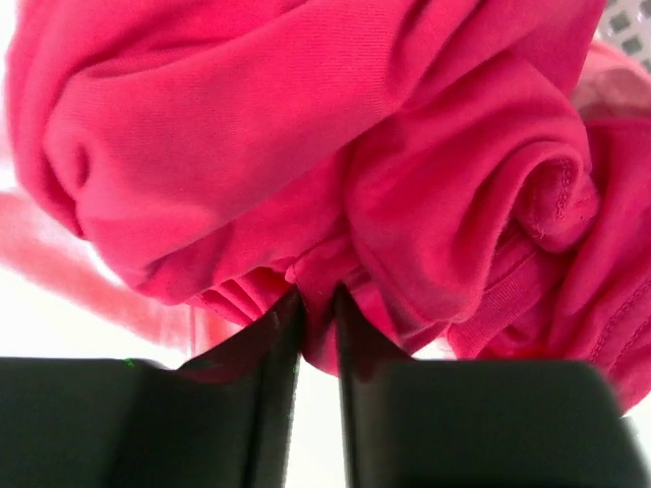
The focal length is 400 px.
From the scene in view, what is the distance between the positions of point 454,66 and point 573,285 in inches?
3.69

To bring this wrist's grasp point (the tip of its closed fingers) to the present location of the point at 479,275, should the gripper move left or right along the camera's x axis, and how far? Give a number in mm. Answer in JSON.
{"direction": "right", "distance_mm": 44}

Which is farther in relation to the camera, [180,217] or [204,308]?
[204,308]

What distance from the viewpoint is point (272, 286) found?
14.8 centimetres

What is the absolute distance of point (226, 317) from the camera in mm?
167

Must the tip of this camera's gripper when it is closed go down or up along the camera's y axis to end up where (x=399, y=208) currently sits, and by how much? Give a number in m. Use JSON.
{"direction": "up", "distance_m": 0.028}

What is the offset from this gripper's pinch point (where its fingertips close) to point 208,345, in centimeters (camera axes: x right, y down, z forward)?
(-4.9, 2.6, 2.3)

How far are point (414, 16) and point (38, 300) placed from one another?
0.531 ft

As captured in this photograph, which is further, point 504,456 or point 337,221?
point 337,221

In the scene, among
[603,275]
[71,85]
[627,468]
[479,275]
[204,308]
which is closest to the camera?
[627,468]

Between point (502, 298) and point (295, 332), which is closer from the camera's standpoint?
point (295, 332)

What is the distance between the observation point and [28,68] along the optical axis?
8.6 cm

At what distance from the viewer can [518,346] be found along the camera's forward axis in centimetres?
16.5

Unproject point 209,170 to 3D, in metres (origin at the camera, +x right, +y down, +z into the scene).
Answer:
(-0.027, -0.015, 0.086)

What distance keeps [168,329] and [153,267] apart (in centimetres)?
6.4

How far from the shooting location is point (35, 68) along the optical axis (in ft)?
0.273

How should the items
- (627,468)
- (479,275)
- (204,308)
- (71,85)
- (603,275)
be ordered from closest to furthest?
(627,468), (71,85), (479,275), (603,275), (204,308)

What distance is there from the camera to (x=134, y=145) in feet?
0.258

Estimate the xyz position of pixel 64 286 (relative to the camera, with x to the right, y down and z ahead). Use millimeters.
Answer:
(-103, 17, 150)

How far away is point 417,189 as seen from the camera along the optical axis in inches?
4.30

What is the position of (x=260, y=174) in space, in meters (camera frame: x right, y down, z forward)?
(-0.017, -0.015, 0.092)

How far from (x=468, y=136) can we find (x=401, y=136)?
0.062 ft

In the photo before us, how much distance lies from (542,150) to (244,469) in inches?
4.12

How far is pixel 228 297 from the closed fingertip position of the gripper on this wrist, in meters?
0.037

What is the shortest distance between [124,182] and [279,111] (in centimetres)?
3.5

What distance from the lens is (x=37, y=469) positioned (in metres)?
0.029

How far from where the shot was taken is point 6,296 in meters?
0.148
